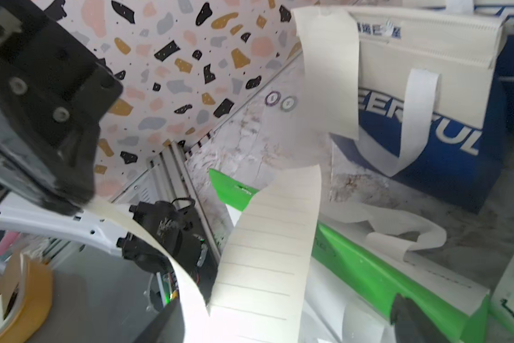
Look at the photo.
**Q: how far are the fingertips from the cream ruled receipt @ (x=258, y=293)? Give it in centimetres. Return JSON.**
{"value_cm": 6.1}

